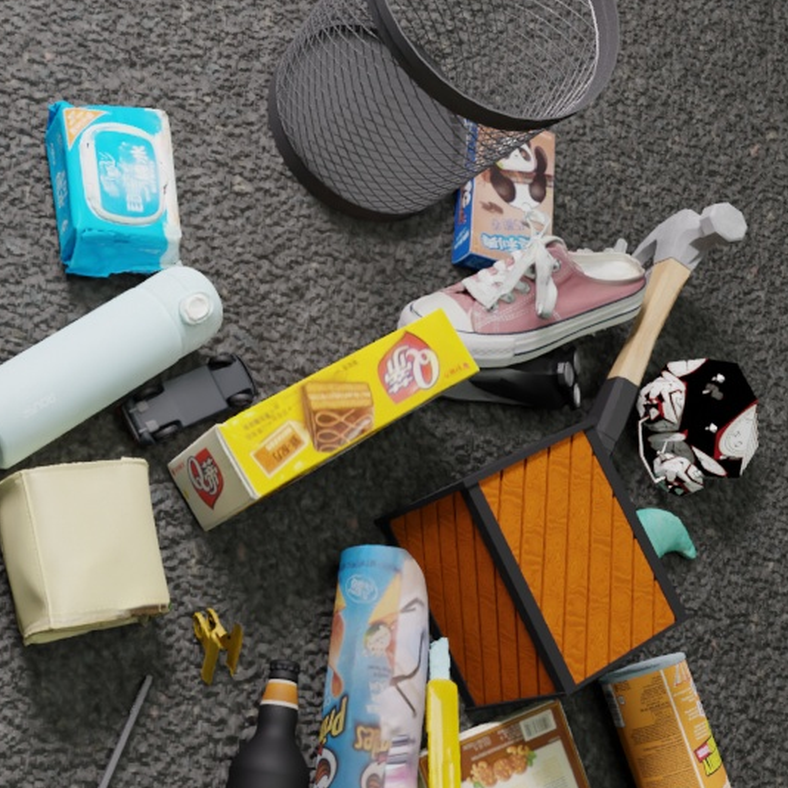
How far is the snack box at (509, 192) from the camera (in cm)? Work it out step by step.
Endpoints: (550, 131), (455, 265)
Real size ≈ 15.0 cm
Size in the image = √((550 - 455)² + (265 - 131)²) = 164 px
Focal length ≈ 1350 px
Distance from the camera = focal length × real size / size in the image = 1350 × 15.0 / 164 = 123.5 cm
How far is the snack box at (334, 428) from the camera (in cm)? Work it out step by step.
Endpoints: (182, 496), (458, 334)
Real size ≈ 24.8 cm
Size in the image = √((458 - 182)² + (496 - 334)²) = 320 px
Distance from the camera = focal length × real size / size in the image = 1350 × 24.8 / 320 = 104.6 cm
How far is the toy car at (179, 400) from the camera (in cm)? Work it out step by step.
Endpoints: (125, 427), (250, 372)
Real size ≈ 10.5 cm
Size in the image = √((250 - 125)² + (427 - 372)²) = 137 px
Distance from the camera = focal length × real size / size in the image = 1350 × 10.5 / 137 = 103.5 cm
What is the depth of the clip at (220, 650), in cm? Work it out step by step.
Endpoints: (200, 611), (211, 685)
Real size ≈ 5.5 cm
Size in the image = √((211 - 200)² + (685 - 611)²) = 75 px
Distance from the camera = focal length × real size / size in the image = 1350 × 5.5 / 75 = 99.0 cm
